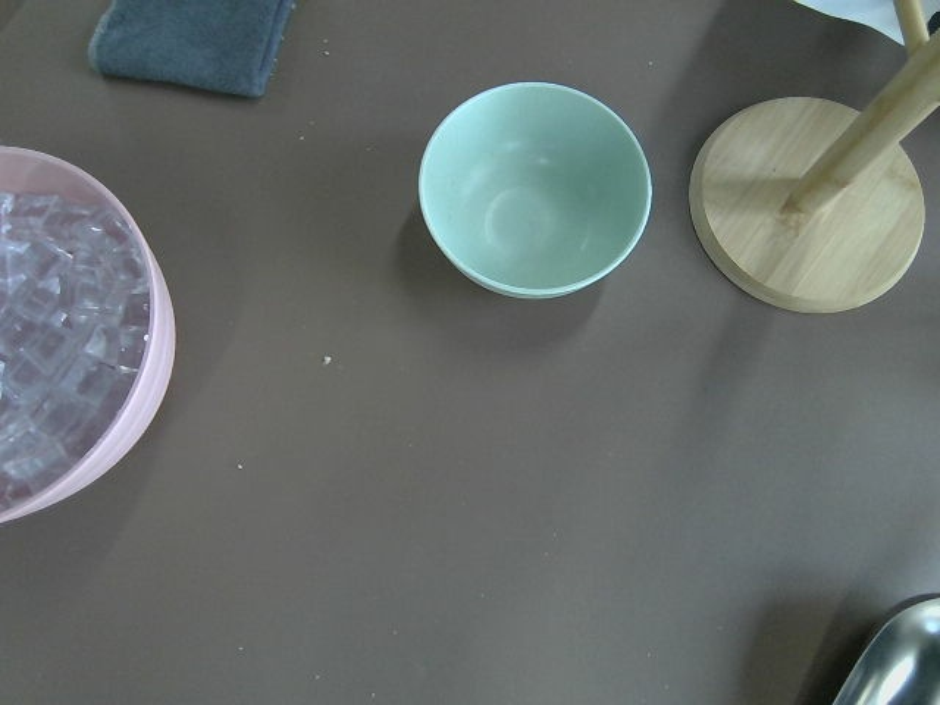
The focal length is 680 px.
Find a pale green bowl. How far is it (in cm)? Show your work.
Pixel: (536, 187)
Opposite edges: (486, 91), (583, 285)
Size in the image = √((583 − 486)² + (285 − 91)²) = 217 px
Actual size ≈ 13.1 cm
Depth = focal length × actual size ÷ size in the image = 680 × 13.1 ÷ 217 = 41.1 cm
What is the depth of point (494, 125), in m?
0.420
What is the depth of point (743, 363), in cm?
42.4
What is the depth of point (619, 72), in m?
0.476
